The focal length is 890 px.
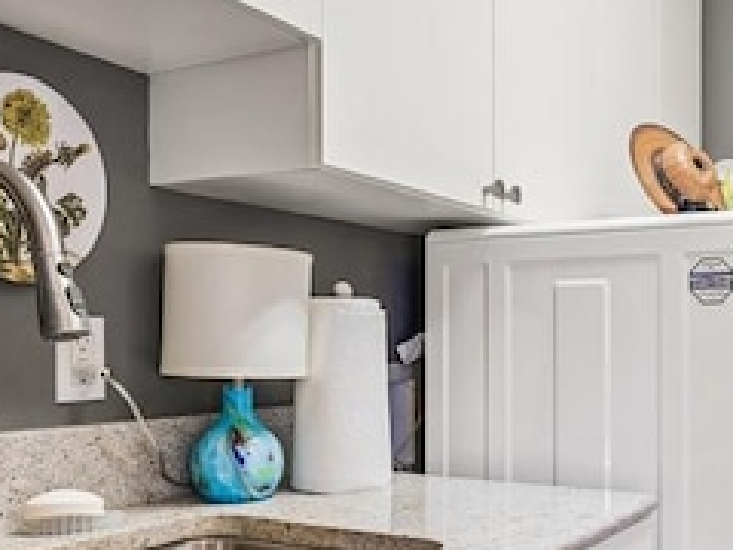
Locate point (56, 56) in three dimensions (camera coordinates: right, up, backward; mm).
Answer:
(-414, 299, -1369)

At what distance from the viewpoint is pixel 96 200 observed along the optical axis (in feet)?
4.58

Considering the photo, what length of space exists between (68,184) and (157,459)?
43 centimetres

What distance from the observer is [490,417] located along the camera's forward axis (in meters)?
1.66

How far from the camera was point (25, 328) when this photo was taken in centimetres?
131

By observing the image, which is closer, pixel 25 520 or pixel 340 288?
pixel 25 520

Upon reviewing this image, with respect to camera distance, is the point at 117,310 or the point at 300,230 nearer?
the point at 117,310

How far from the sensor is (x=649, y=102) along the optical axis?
2342 millimetres

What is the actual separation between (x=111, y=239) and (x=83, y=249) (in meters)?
0.06

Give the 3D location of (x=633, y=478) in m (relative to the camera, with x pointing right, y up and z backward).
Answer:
(0.46, -0.35, -1.46)

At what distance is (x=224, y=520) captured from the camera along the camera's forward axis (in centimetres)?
132

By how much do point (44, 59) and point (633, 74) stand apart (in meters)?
1.45

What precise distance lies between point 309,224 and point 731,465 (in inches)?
35.6

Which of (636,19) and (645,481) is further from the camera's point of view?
(636,19)

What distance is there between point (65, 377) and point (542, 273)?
80 cm

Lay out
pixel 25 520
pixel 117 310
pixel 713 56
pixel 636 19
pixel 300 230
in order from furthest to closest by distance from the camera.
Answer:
pixel 713 56, pixel 636 19, pixel 300 230, pixel 117 310, pixel 25 520

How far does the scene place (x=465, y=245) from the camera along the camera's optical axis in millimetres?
1731

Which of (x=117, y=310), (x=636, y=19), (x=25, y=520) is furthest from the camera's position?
(x=636, y=19)

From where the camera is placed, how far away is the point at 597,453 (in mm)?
1510

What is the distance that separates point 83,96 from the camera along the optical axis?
1.40 metres

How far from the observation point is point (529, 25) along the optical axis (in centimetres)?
173

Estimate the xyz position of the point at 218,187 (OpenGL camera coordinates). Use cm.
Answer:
(-22, 13, -150)

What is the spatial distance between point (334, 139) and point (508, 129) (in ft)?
1.68
